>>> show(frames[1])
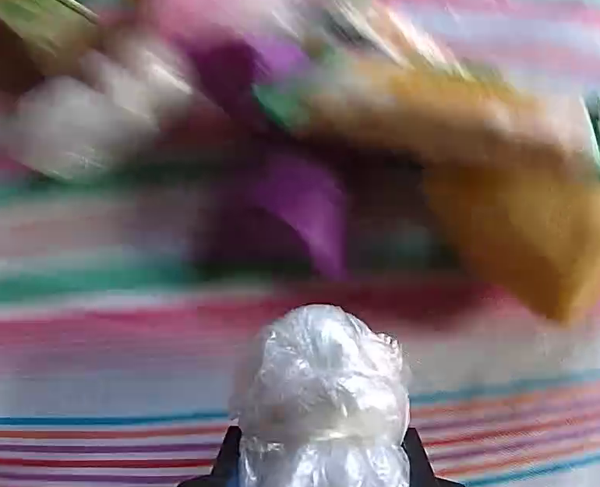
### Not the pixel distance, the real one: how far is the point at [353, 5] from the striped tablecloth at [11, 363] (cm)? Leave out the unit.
21.4

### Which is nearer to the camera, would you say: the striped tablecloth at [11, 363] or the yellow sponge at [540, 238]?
yellow sponge

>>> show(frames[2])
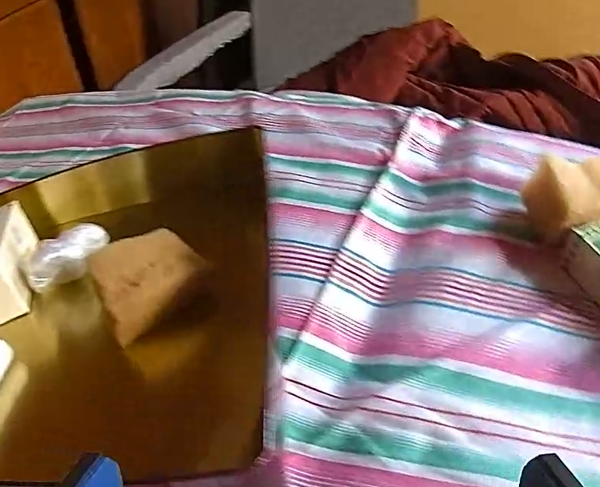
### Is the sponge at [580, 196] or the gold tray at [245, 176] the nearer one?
sponge

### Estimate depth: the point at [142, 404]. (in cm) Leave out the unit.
24.9

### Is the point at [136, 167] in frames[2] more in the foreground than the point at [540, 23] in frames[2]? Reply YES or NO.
YES

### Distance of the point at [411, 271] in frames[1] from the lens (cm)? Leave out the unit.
17.0

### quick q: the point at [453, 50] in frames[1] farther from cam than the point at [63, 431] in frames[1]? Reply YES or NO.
YES

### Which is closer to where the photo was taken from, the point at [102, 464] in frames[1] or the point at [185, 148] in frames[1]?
point at [102, 464] in frames[1]

